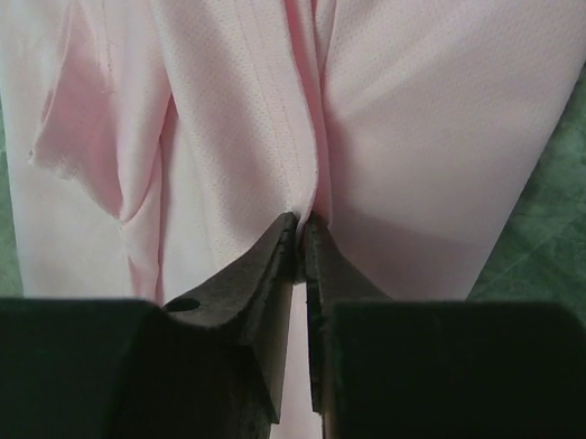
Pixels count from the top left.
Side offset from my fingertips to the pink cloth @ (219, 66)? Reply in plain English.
2.7 cm left.

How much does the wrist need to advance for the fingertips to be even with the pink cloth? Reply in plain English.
The pink cloth: 3.7 cm.

